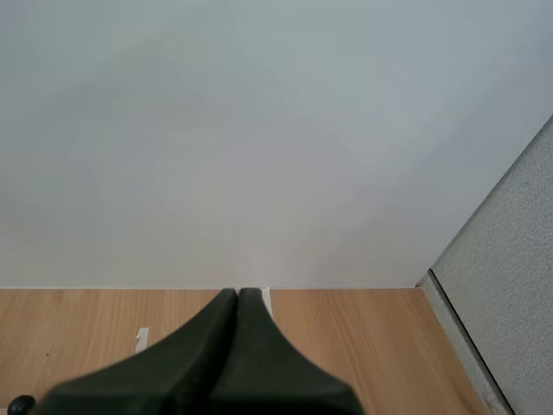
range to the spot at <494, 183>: 42.2 centimeters.
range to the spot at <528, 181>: 39.2 centimeters.
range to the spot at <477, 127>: 35.6 centimeters.
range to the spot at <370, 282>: 53.5 centimeters.
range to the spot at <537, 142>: 38.5 centimeters.
